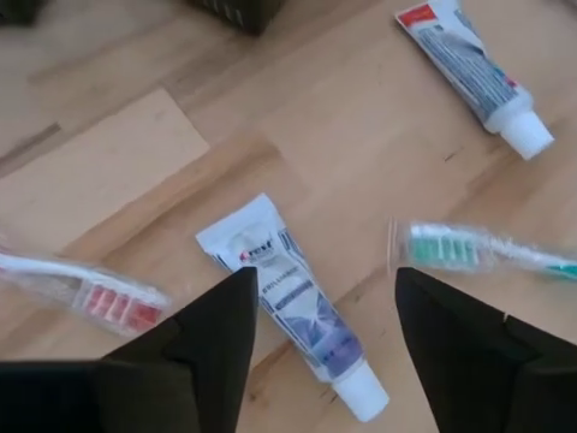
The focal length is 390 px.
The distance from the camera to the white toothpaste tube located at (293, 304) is 157 mm.
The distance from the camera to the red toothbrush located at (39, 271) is 159 mm.
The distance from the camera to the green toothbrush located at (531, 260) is 179 mm.
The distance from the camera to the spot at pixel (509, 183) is 196 mm.
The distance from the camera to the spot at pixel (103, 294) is 158 mm.
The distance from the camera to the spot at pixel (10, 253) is 164 mm.
